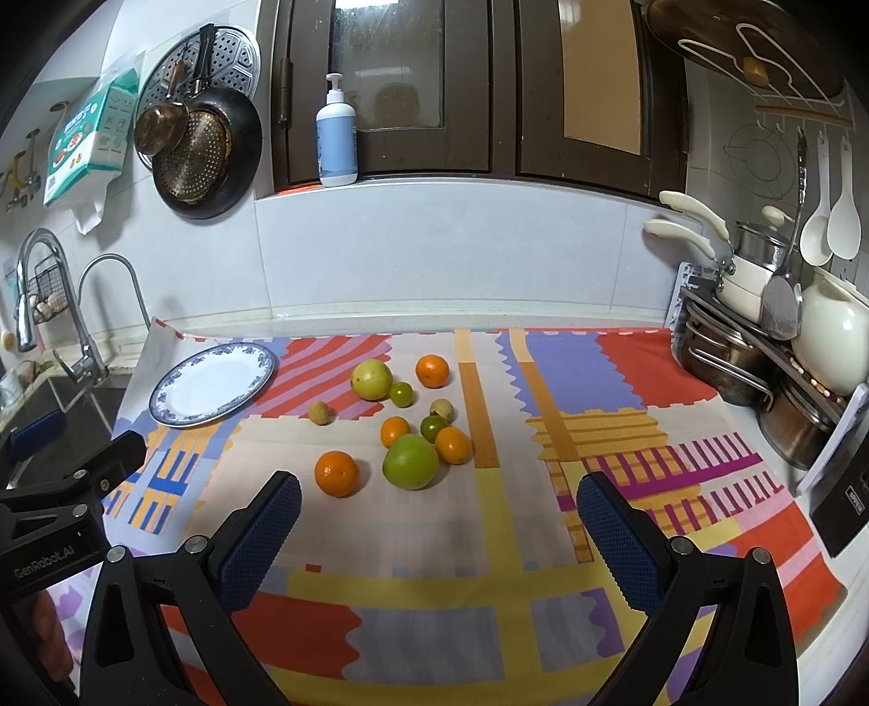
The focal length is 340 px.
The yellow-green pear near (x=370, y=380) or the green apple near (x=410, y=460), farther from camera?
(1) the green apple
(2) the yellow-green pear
2

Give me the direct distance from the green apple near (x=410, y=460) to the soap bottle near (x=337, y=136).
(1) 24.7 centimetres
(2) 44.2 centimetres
2

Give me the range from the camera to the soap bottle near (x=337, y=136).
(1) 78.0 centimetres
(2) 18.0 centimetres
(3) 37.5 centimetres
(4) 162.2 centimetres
3

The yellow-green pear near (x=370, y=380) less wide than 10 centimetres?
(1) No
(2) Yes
2

